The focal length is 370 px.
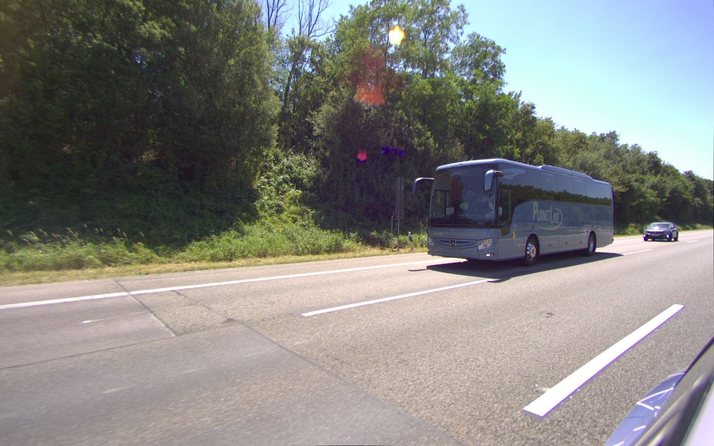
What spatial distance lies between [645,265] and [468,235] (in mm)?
6053

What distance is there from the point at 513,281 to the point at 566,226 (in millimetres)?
7069

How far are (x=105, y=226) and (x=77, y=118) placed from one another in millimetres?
6633

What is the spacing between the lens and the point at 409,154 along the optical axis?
83.2ft

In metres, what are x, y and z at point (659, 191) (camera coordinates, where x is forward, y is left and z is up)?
(71.34, -59.31, 5.12)

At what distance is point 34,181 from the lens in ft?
47.9

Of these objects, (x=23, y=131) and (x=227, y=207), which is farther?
(x=227, y=207)

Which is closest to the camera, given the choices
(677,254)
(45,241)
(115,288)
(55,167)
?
(115,288)

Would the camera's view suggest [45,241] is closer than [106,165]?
Yes

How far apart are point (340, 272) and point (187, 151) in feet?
39.2

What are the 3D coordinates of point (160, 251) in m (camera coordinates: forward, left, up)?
(13.50, 7.00, -1.15)

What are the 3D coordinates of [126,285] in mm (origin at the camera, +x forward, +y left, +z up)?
(8396, 5120, -1467)

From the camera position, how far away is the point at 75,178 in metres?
15.2

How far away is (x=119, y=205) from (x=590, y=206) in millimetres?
19388

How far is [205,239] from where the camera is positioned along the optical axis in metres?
15.1

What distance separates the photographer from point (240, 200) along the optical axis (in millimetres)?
18753

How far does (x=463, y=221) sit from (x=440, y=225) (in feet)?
3.57

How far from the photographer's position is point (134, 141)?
17.1m

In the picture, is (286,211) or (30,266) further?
(286,211)

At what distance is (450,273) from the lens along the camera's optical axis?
1039cm

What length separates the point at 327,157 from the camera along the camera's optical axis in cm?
2747

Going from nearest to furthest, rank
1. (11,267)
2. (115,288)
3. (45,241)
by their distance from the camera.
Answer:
(115,288)
(11,267)
(45,241)

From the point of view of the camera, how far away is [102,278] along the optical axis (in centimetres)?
943
